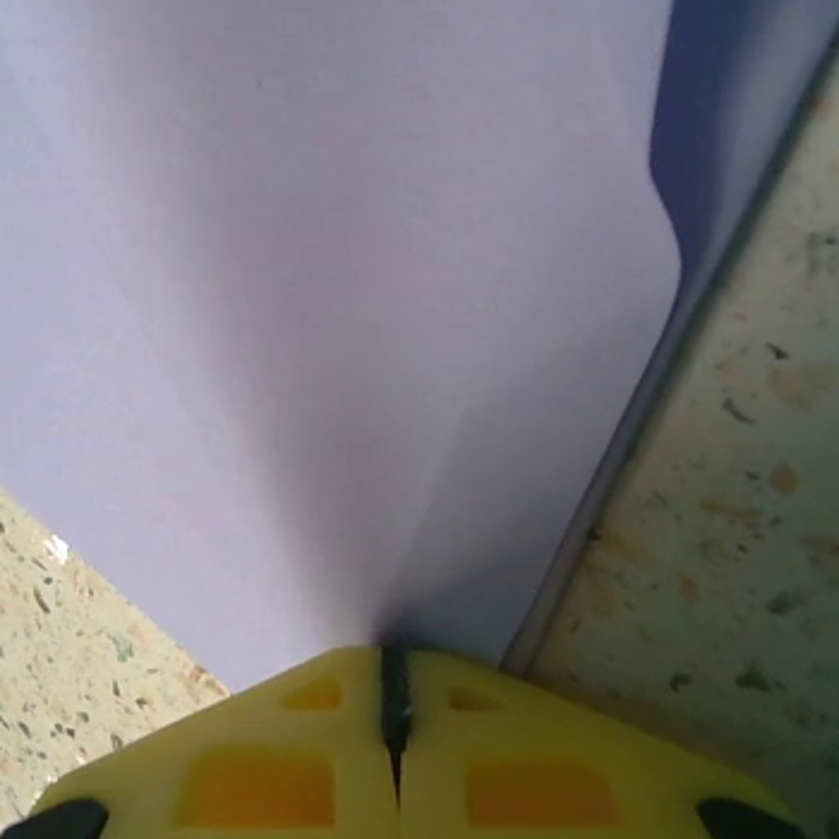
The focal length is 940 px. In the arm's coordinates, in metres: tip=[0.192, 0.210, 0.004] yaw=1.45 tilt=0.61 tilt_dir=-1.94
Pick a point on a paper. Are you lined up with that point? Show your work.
Paper: at (296, 274)
Where the gripper would land, going straight down: (407, 692)
Offset right in the image ≈ -0.010 m
Offset up in the image ≈ 0.042 m
Image right, in the arm's axes = (cos(yaw), sin(yaw)) = (cos(1.45), sin(1.45)) = (0.121, 0.993)
Image up, in the arm's axes = (-sin(yaw), cos(yaw)) = (-0.993, 0.121)
Move = offset right * image right + offset up * image up = -0.010 * (0.121, 0.993) + 0.042 * (-0.993, 0.121) = (-0.043, -0.005) m
New position = tip + move = (0.192, 0.210) + (-0.043, -0.005) = (0.149, 0.205) m
Distance to move = sqrt((-0.043)^2 + (-0.005)^2) = 0.043 m
Lined up (within 0.02 m)? 0.043 >= 0.02, so no
